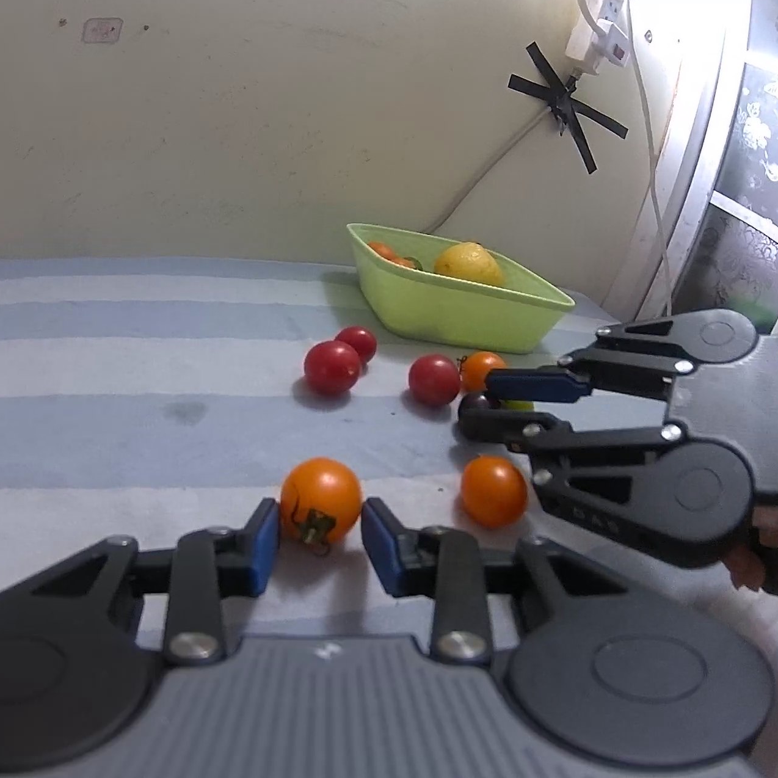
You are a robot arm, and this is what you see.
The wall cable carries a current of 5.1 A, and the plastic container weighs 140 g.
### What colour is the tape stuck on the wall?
Black

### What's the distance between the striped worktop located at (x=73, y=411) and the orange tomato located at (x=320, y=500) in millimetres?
about 137 millimeters

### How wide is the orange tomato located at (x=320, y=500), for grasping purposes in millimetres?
about 29 millimeters

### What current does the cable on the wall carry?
5.1 A

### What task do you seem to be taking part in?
Small tomatoes are being picked up with grippers, probably to be put in a container.

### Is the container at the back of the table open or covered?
It is open, with no lid on it.

